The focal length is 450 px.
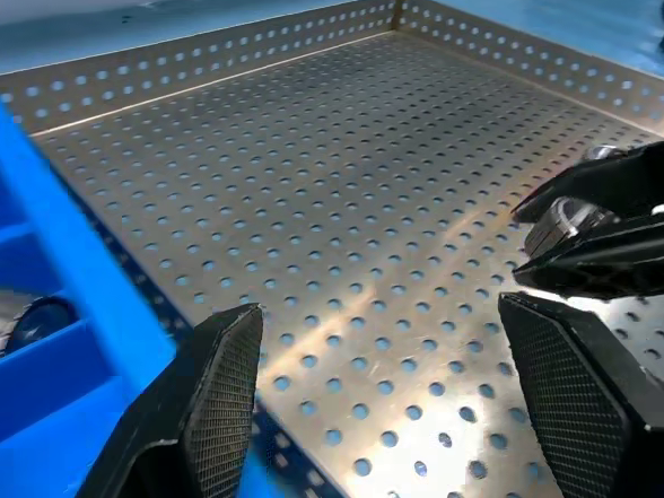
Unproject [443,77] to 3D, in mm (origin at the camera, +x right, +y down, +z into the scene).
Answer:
(108, -167, 429)

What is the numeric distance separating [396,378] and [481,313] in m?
0.060

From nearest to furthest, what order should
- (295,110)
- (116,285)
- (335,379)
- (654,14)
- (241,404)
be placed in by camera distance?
(241,404) → (116,285) → (335,379) → (295,110) → (654,14)

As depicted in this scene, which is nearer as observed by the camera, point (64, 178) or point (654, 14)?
point (64, 178)

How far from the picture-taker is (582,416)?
2.72 inches

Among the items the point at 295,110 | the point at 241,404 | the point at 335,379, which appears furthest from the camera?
the point at 295,110

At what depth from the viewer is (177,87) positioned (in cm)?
36.9

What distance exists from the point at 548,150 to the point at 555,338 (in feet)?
1.002

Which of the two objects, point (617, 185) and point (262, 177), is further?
point (262, 177)

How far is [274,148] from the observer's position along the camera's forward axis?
312mm

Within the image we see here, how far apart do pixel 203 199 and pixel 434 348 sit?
160 millimetres

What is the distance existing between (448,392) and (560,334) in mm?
121

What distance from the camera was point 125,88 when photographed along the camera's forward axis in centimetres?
34.3

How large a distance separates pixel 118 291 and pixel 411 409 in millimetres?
123

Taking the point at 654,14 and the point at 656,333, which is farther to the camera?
the point at 654,14

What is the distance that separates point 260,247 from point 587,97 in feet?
1.170

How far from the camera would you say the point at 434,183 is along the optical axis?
0.973 feet

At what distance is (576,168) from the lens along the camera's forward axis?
7.12 inches

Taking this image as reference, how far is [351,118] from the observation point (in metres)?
0.351

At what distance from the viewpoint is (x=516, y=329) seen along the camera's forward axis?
0.102 meters

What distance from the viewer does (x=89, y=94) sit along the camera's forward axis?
1.071ft

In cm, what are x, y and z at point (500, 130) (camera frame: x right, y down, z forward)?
(13.7, -9.6, 35.7)

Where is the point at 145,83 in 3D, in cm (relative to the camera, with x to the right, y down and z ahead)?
(-14.8, -13.2, 35.1)
